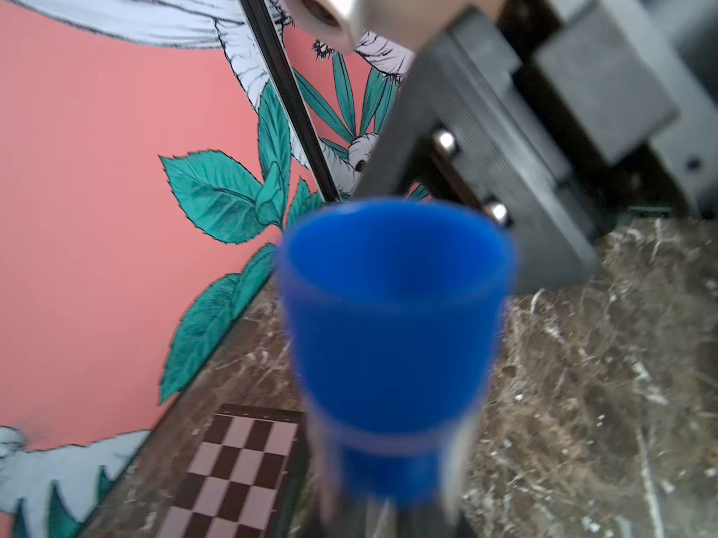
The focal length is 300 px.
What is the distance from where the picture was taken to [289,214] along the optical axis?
0.73m

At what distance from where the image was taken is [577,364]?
1.148 ft

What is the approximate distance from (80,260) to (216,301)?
20.8 cm

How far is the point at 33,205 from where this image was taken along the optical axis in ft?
1.26

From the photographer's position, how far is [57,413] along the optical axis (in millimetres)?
418

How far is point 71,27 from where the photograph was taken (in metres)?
0.39

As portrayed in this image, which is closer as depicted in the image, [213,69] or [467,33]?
[467,33]

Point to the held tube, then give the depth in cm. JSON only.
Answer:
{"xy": [455, 465], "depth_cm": 6.3}

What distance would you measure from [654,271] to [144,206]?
0.74m

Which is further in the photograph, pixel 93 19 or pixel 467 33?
pixel 93 19

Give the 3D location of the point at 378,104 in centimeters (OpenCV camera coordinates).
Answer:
(4.0, -31.4, 60.6)

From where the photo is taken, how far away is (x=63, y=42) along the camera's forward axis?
0.39 m

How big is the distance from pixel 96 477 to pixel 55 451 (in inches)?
2.78

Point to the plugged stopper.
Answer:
(392,317)

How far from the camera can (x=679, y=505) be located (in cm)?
25.2

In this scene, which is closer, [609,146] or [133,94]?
[609,146]

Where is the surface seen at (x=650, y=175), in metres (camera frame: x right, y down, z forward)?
(0.063, -0.019, 0.061)

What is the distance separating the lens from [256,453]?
378 millimetres

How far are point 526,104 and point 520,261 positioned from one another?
34mm
